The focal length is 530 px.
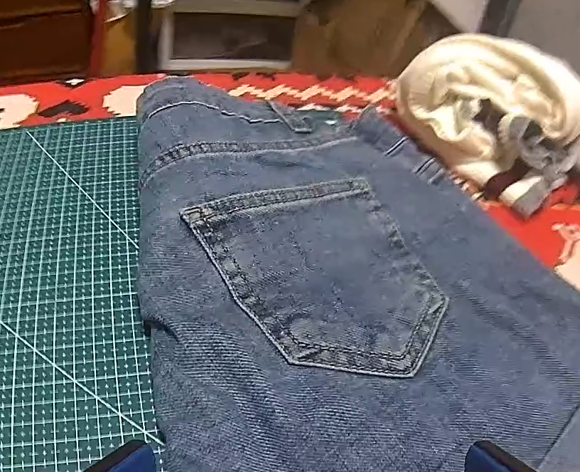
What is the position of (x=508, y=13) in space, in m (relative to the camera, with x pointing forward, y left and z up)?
(1.293, -0.587, 0.638)

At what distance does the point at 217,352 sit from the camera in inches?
9.04

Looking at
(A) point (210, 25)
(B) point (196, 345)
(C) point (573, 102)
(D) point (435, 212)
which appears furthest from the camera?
(A) point (210, 25)

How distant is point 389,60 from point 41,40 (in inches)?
37.65

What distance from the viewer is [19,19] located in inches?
48.50

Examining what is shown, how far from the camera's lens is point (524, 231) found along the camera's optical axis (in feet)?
1.20

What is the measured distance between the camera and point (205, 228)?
268 mm

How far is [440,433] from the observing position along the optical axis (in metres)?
0.22

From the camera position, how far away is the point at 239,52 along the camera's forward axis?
164.7 cm

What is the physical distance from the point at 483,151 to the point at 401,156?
0.236ft

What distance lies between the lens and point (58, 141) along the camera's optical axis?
370 mm

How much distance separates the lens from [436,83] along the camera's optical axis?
397 millimetres

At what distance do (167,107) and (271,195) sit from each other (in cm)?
9.5

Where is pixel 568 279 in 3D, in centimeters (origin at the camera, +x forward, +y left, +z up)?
(33.2, -19.3, -2.4)

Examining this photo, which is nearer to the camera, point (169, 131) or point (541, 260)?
point (169, 131)

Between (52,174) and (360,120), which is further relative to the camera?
(360,120)

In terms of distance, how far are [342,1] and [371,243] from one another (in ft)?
4.49
